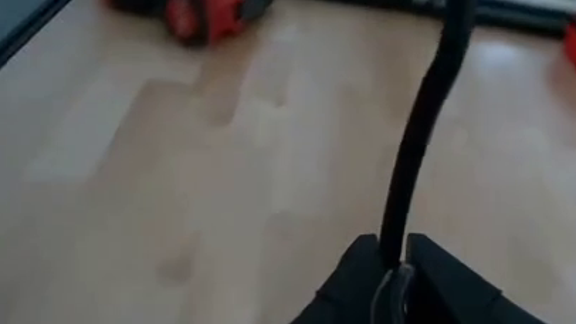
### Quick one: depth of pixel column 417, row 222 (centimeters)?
Pixel column 417, row 222 sits about 33.6 cm away.

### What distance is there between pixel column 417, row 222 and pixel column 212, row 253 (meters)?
Just about 0.149 m.

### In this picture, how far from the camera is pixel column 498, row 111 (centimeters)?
Somewhere near 45.6 cm.

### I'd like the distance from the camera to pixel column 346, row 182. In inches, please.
Roughly 14.2 in.

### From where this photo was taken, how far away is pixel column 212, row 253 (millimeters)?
Approximately 303 mm.

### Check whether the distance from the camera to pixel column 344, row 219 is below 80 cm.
Yep.

